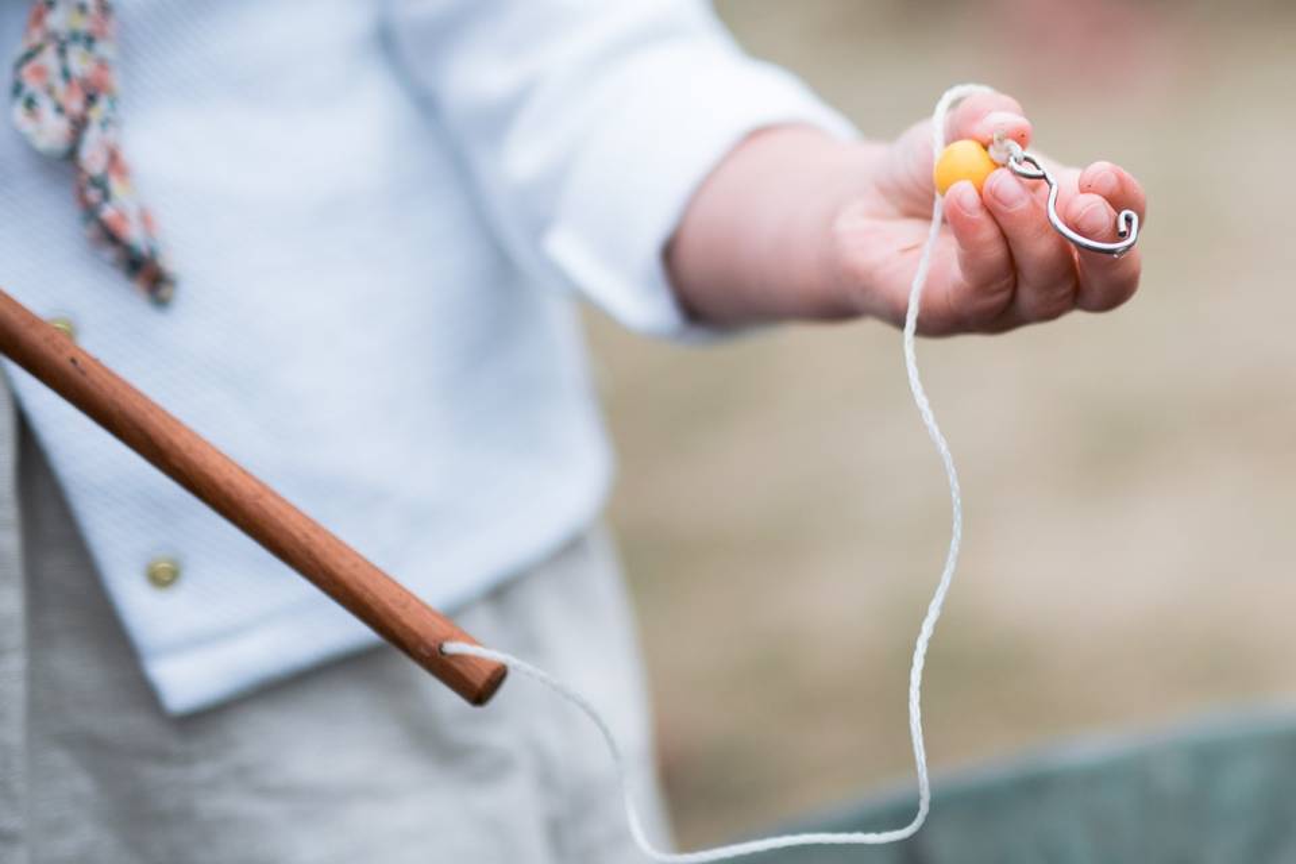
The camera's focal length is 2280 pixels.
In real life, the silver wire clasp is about 0.04 m long.
